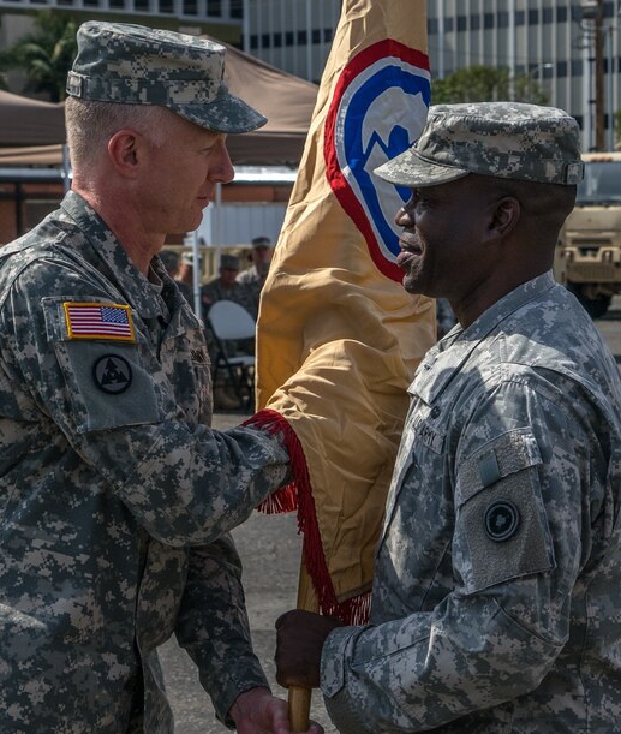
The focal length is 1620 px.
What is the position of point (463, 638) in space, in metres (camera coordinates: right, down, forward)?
(0.21, 0.37, 2.18)

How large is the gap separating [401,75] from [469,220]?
34.5 inches

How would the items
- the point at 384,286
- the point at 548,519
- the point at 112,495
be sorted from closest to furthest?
the point at 548,519 → the point at 112,495 → the point at 384,286

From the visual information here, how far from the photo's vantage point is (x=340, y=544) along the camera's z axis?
2.78 m

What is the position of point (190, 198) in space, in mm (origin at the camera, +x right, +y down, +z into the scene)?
(-203, -284, 2743)

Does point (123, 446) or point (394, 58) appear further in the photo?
point (394, 58)

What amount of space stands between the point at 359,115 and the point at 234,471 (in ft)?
2.99

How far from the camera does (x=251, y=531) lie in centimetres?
850

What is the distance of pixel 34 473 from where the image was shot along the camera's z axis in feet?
8.40

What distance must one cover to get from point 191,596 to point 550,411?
93cm

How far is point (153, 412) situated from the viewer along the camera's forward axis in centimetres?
249

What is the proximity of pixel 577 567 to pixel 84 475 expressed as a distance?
0.82 m

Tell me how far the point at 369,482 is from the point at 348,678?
0.52 meters

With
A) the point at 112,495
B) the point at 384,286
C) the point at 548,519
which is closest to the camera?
the point at 548,519

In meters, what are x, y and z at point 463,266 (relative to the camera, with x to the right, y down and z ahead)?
(0.23, -0.15, 2.41)

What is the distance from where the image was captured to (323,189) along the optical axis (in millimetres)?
3161

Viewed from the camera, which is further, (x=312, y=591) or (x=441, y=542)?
(x=312, y=591)

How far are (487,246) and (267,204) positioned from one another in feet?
83.9

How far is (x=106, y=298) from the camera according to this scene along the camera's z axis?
2576 mm

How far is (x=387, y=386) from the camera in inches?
115

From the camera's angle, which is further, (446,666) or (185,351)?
(185,351)

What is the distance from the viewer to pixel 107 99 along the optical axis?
2.66 m

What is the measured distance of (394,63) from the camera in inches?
125
